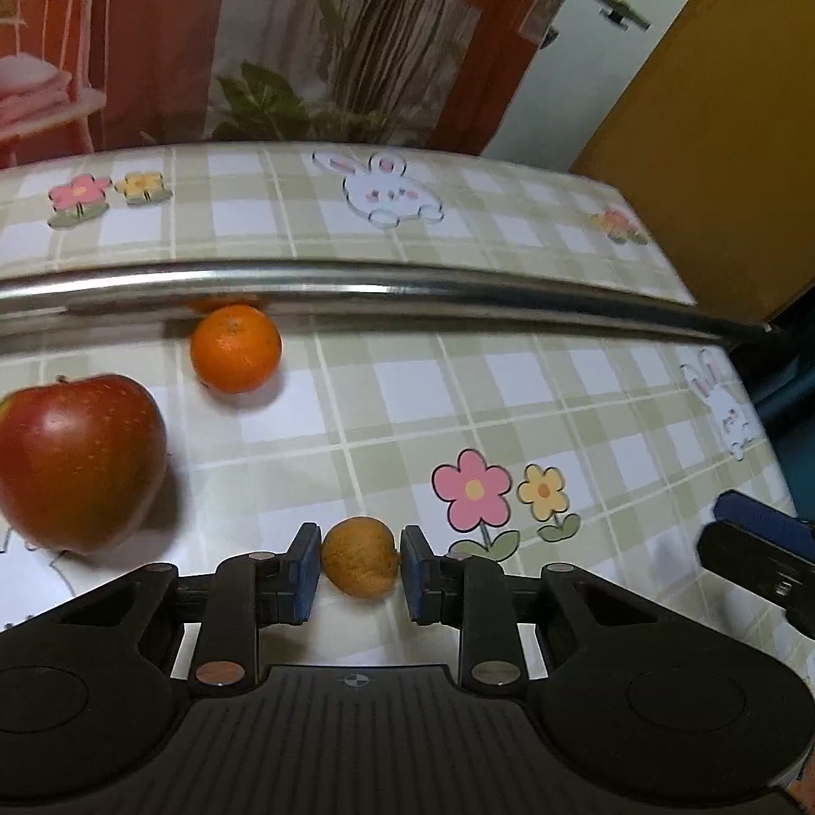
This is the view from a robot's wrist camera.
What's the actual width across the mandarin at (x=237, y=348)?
3.8 cm
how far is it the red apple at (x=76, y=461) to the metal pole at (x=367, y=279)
14.7 cm
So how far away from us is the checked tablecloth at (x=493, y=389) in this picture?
23.4 cm
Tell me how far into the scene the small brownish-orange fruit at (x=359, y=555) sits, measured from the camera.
14.4 cm
